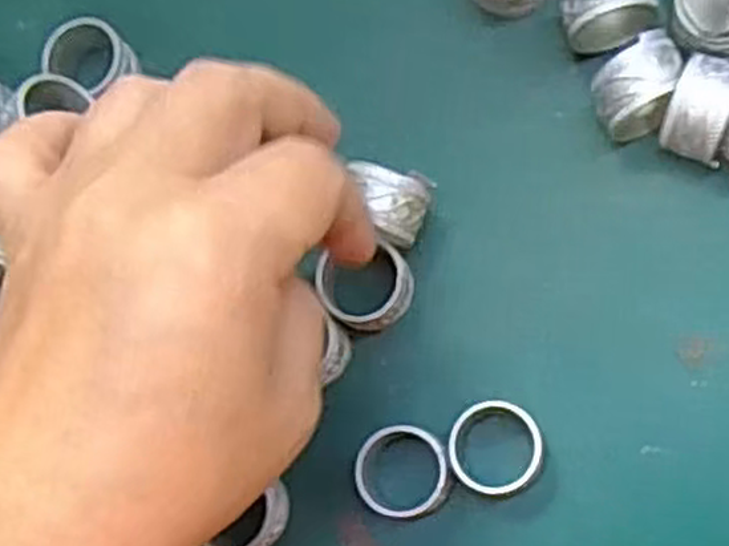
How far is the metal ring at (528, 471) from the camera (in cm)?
28.6
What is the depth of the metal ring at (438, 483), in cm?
28.9
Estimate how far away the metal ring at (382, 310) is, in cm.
29.4
